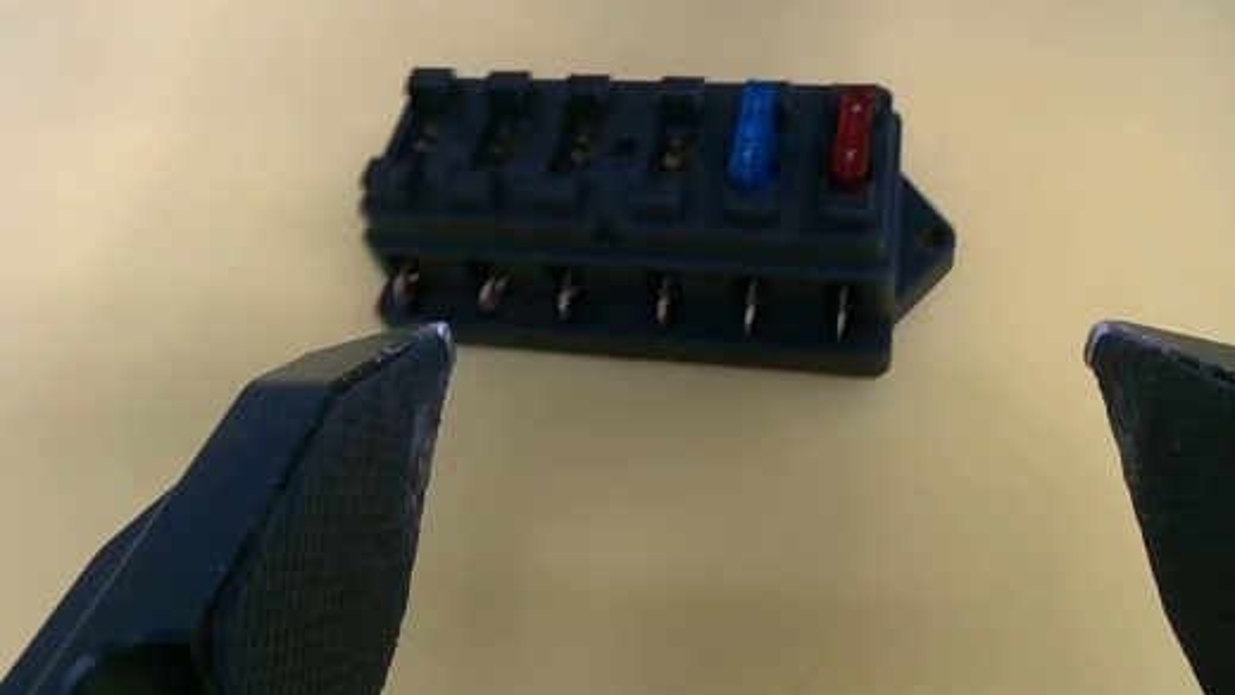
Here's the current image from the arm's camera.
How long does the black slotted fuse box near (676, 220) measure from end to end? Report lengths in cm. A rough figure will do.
10 cm.
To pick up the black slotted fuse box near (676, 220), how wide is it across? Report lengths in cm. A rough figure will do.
5 cm.
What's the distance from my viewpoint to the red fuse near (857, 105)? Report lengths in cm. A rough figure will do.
15 cm.
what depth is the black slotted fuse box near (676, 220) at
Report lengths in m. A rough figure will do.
0.15 m.
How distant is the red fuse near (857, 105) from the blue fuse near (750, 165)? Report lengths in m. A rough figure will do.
0.02 m.
